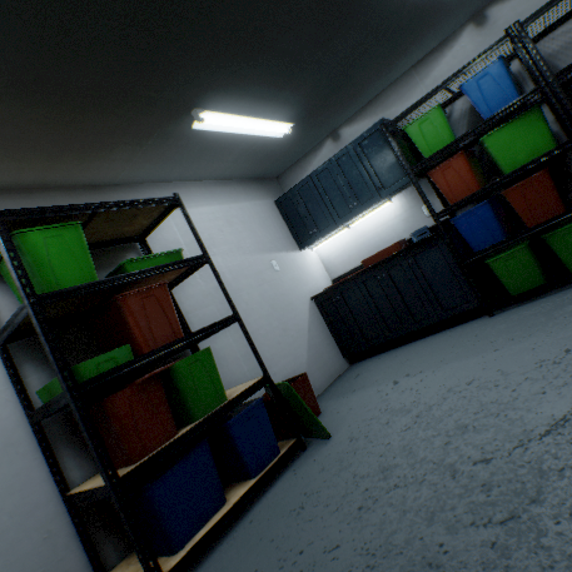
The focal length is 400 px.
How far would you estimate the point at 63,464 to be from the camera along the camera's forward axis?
2.29 metres

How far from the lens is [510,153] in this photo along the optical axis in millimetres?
3213

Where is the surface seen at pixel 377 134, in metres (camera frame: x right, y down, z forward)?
(0.92, -1.55, 3.98)

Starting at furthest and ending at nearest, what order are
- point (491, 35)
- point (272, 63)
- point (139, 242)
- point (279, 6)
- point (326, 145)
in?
point (326, 145) → point (491, 35) → point (139, 242) → point (272, 63) → point (279, 6)

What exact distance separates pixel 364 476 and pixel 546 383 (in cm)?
98

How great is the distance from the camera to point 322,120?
4129 millimetres

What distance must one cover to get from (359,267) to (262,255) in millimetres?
1244

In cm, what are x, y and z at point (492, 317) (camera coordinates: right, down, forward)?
(180, 26, 351)

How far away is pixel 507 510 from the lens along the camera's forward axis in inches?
51.5

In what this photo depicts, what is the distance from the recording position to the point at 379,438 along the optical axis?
2.31m

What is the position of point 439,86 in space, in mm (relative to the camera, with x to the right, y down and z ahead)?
(1301, -1693, 3304)

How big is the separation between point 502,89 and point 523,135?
40 cm

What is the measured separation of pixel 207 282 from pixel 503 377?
2398mm

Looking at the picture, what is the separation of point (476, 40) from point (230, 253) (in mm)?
3027

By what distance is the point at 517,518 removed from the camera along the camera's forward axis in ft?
4.12

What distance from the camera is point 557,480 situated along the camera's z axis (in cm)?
132

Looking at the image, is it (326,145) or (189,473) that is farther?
(326,145)

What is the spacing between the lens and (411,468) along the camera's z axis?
6.03ft

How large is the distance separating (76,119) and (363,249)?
3258mm

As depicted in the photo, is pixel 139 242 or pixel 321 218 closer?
pixel 139 242

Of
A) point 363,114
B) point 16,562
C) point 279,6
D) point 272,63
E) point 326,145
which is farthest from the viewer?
point 326,145

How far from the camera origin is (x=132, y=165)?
10.3 ft

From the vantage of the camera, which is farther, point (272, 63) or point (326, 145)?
point (326, 145)
